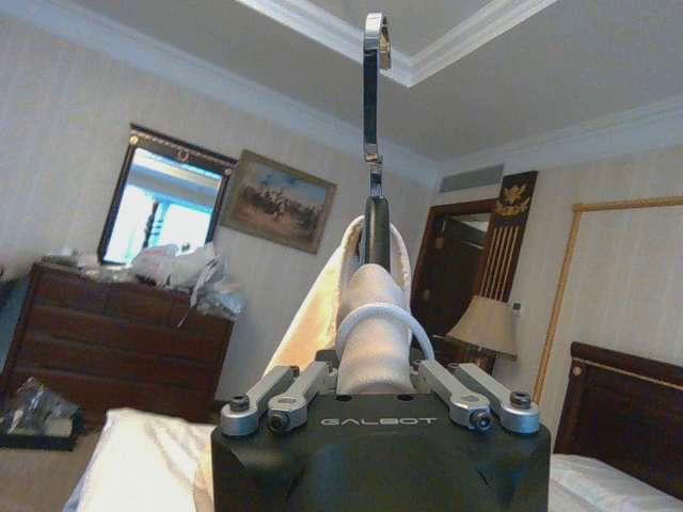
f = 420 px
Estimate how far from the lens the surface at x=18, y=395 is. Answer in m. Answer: 2.249 m.
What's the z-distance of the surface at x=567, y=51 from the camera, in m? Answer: 1.981 m.
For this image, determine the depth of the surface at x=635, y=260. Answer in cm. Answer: 214.5 cm.
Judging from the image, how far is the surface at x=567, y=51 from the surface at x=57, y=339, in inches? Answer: 120.7 in.
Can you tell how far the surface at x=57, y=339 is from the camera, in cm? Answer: 235.6 cm.
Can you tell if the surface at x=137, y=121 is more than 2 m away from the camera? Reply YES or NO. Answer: YES.
